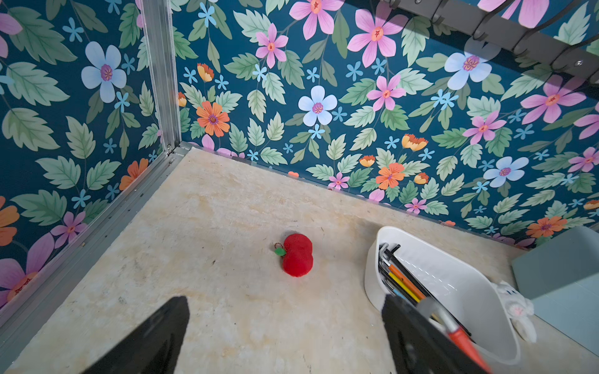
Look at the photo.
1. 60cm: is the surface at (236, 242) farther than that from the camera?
No
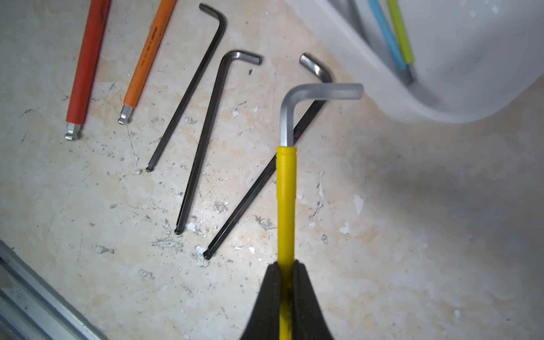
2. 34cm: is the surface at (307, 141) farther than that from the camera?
No
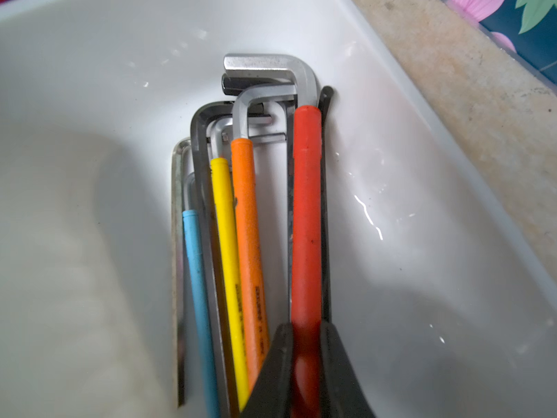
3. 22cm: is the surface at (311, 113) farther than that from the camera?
No
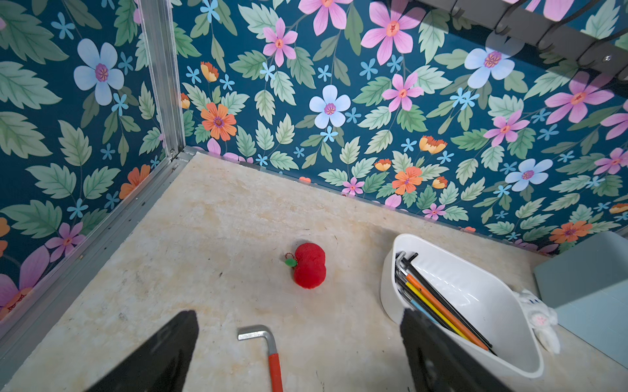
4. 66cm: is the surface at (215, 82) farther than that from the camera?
No
